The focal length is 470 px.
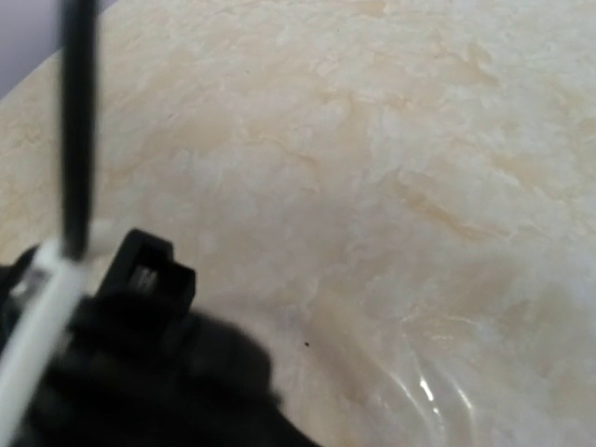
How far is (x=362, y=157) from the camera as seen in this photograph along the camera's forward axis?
0.30 meters

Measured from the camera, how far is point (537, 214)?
24.3 centimetres

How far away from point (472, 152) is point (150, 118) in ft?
0.85

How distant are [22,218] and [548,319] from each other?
0.39 metres

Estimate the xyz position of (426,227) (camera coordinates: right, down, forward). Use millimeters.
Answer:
(74, 2, 260)

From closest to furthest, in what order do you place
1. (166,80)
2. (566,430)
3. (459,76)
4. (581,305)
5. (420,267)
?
(566,430) → (581,305) → (420,267) → (459,76) → (166,80)

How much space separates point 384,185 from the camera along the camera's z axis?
0.929ft

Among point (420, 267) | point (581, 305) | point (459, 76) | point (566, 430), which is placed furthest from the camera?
point (459, 76)

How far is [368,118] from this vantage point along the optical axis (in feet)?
1.03

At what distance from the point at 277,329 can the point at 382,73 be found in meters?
0.20

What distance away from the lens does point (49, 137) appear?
427mm

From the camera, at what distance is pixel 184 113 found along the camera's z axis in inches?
14.87

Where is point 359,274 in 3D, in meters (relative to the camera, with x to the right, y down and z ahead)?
(0.036, 0.028, 0.257)

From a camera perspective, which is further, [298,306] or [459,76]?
[459,76]

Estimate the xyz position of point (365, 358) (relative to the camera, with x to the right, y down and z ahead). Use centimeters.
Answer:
(3.6, 6.8, 23.2)

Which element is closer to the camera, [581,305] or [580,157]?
[581,305]

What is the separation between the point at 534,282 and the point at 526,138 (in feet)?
0.31

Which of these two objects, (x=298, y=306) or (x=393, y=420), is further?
(x=298, y=306)

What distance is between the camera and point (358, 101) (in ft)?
1.07

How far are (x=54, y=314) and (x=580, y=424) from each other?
217 mm

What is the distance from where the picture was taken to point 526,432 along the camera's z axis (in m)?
0.19

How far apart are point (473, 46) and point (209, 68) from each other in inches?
8.67

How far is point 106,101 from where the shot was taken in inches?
16.79
